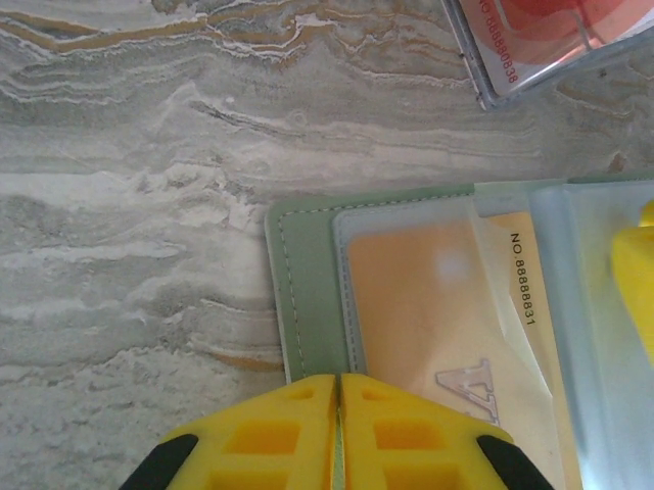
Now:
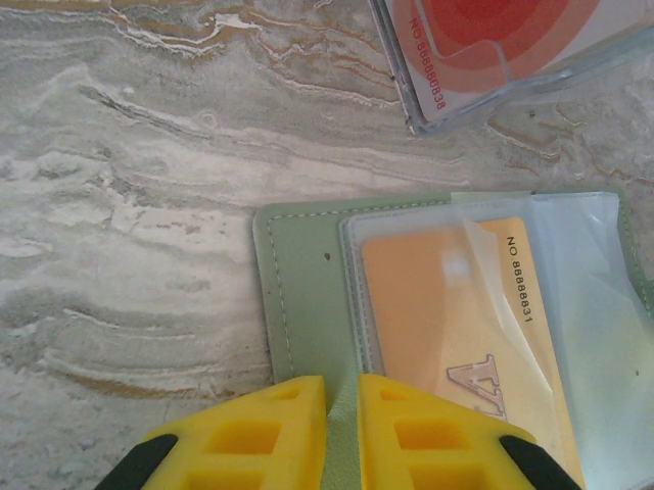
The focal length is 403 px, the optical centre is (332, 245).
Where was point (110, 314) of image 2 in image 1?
[237, 301]
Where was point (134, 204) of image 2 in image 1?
[245, 203]
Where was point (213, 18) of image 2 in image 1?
[293, 21]
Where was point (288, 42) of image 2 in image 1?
[362, 33]
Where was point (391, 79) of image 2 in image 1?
[460, 56]
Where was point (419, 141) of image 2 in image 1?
[490, 116]
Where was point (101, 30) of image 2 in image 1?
[202, 47]
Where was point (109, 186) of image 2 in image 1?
[224, 189]
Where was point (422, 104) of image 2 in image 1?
[493, 79]
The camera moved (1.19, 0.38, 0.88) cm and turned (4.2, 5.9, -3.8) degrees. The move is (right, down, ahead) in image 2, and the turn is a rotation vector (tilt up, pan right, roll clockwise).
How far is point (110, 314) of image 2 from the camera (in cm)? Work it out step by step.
Match in image 1: (237, 301)
Lens distortion: small
Corrected for the turn = (237, 301) rotated by (-4.2, -5.9, 3.8) degrees = (186, 326)
Shift in x = 186 - 110 = 76 px
Pixels from centre = 186 - 332 = -146 px
Depth = (focal length * move right - pixels from centre * move ahead) / shift = (403 * 1.19 - (-146) * 0.88) / 76 = (479.57 - (-128.48)) / 76 = 608.05 / 76 = 8.0 cm
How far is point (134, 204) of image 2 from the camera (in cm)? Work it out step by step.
Match in image 1: (245, 203)
Lens distortion: small
Corrected for the turn = (245, 203) rotated by (-4.2, -5.9, 3.8) degrees = (203, 225)
Shift in x = 203 - 134 = 69 px
Pixels from centre = 203 - 332 = -129 px
Depth = (focal length * move right - pixels from centre * move ahead) / shift = (403 * 1.19 - (-129) * 0.88) / 69 = (479.57 - (-113.52)) / 69 = 593.09 / 69 = 8.6 cm
